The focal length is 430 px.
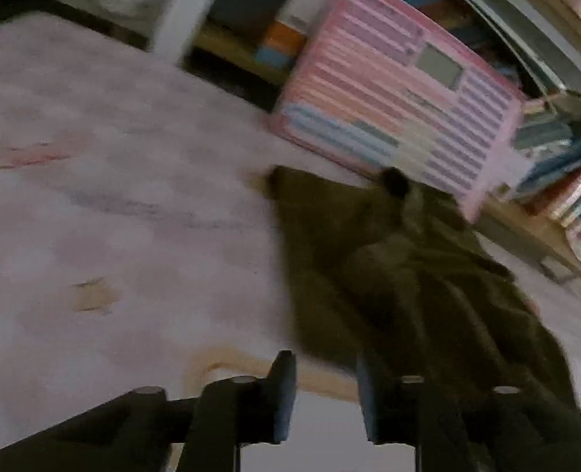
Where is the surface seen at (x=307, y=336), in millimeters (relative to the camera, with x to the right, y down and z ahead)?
(11, 67, 287)

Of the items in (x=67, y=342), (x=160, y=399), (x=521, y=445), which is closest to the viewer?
(x=521, y=445)

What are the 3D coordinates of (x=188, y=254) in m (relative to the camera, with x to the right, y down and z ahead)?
(-0.069, 0.012, 0.288)

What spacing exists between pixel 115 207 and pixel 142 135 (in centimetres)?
9.6

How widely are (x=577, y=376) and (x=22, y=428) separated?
0.588 m

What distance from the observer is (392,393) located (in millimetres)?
97

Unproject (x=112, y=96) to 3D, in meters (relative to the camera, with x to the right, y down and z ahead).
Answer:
(-0.169, -0.131, 0.370)

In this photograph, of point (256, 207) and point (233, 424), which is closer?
point (233, 424)

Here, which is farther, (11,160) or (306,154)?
(306,154)

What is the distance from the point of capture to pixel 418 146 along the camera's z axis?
515 millimetres

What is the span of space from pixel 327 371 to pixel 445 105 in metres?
0.383

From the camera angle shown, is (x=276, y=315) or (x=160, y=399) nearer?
(x=160, y=399)

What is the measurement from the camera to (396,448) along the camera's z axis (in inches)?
9.97

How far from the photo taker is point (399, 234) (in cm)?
39.7

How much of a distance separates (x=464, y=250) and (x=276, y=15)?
357mm

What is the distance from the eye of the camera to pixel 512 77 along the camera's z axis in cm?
54.4

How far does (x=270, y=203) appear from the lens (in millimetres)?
378

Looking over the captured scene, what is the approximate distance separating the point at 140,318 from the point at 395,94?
1.282 feet

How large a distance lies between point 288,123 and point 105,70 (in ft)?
0.678

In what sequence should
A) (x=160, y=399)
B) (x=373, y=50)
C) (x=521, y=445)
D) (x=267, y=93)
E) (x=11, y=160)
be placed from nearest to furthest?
(x=521, y=445) < (x=160, y=399) < (x=11, y=160) < (x=373, y=50) < (x=267, y=93)

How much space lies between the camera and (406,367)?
289mm

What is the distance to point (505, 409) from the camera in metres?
0.079

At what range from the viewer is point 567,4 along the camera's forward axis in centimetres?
38.7
